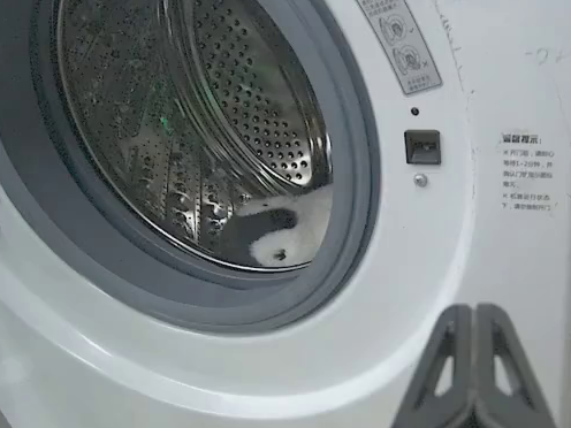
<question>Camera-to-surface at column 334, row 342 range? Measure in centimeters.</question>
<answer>In this image, the depth of the surface at column 334, row 342 is roughly 45.7 centimeters.</answer>
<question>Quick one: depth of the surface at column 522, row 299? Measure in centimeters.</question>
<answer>Measured from the camera, the surface at column 522, row 299 is 33.7 centimeters away.</answer>
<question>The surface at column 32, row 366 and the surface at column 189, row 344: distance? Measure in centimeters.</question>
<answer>The actual distance between the surface at column 32, row 366 and the surface at column 189, row 344 is close to 18.8 centimeters.</answer>
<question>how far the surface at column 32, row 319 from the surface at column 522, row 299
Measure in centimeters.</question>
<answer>The actual distance between the surface at column 32, row 319 and the surface at column 522, row 299 is close to 46.2 centimeters.</answer>
